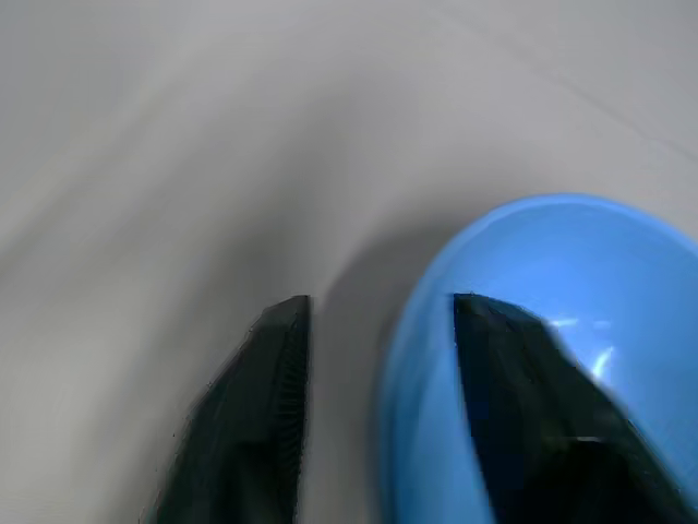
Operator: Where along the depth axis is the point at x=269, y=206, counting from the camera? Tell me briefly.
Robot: Looks like 15.2 cm.
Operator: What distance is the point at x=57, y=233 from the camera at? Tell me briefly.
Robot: It's about 12.6 cm away.
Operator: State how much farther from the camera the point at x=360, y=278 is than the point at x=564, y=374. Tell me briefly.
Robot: Estimated 8.6 cm.
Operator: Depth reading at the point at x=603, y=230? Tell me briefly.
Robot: Depth: 12.6 cm.
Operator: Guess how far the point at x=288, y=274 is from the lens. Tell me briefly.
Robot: It's about 14.4 cm away.
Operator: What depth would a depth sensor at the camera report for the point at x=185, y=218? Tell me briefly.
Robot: It's 14.1 cm away.
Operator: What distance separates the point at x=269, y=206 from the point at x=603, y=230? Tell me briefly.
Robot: Close to 10.6 cm.
